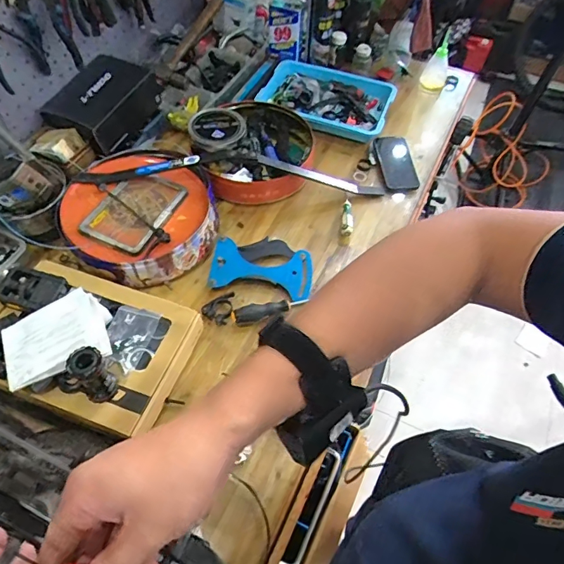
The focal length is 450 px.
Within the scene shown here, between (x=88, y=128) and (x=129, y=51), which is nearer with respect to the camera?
(x=88, y=128)

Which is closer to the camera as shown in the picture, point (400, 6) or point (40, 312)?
point (40, 312)

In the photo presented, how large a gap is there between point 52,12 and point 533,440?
1.794 meters

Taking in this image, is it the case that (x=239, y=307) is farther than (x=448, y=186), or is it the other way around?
(x=448, y=186)

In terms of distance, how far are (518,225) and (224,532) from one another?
55.1 centimetres

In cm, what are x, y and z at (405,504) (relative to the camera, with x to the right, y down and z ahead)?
(10.8, 19.4, 38.9)

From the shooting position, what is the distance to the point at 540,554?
0.217m

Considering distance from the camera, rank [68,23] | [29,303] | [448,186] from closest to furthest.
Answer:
[29,303], [68,23], [448,186]

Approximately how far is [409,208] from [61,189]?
746 mm

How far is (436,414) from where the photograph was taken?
60.73 inches

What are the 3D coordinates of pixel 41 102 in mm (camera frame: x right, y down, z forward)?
(-493, -367, 914)

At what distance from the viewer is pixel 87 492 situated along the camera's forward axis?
0.249 m

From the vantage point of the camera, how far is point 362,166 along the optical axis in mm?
1072

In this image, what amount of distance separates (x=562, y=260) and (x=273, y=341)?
7.33 inches

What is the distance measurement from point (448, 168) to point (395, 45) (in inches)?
39.93

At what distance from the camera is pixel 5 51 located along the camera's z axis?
807 mm

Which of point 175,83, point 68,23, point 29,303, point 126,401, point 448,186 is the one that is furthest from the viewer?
point 448,186

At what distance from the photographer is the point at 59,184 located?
0.880 meters

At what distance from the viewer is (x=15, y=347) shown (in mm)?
669

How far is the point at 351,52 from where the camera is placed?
4.078ft

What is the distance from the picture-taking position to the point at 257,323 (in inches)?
31.40

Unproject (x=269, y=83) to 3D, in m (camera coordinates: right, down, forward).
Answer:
(-0.034, -0.538, 1.210)

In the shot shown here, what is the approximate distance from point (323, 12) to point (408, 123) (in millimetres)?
393
